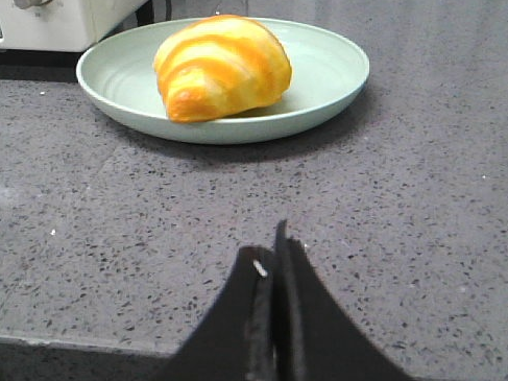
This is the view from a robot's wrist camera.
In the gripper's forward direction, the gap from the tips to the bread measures 171mm.
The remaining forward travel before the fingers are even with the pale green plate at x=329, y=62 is 289mm.
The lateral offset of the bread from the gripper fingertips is 25mm to the left.
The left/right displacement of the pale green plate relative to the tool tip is 46mm to the right.
